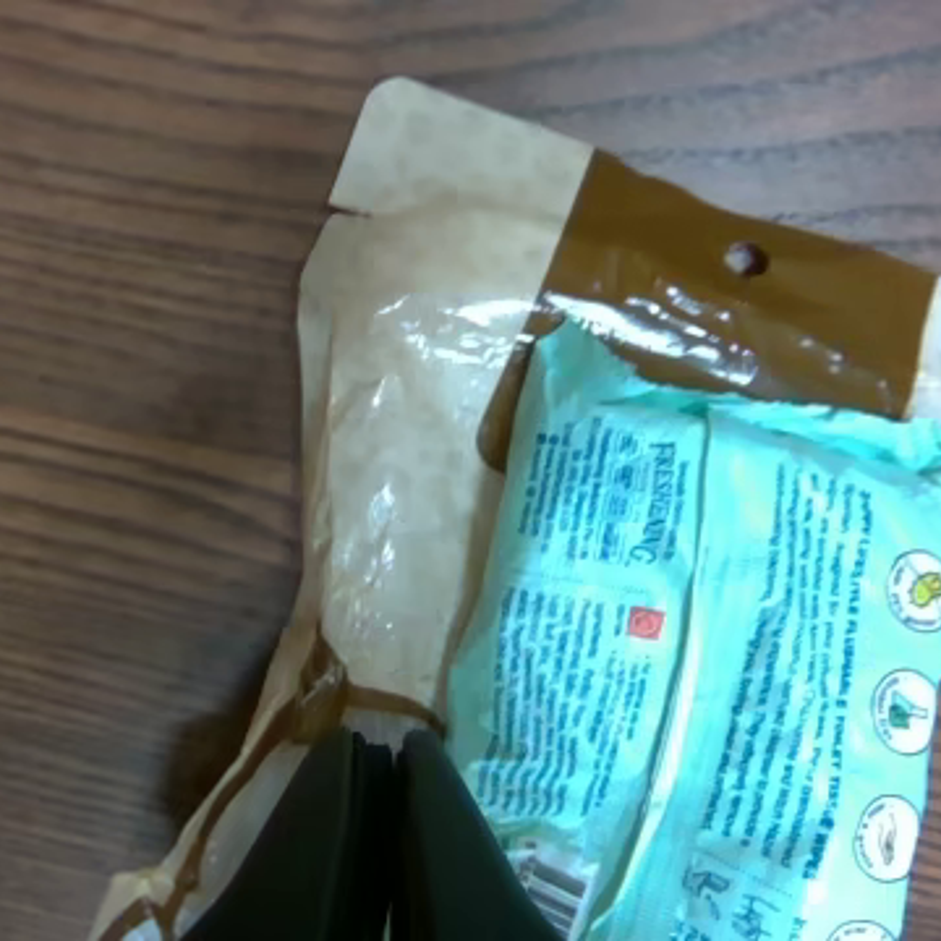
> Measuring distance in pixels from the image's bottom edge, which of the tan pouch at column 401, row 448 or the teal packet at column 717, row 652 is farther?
the tan pouch
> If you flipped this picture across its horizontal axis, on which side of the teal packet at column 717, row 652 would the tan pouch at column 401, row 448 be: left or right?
left
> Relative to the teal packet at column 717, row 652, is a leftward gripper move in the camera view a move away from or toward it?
away from
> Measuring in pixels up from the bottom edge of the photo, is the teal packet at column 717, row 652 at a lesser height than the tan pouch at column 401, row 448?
yes
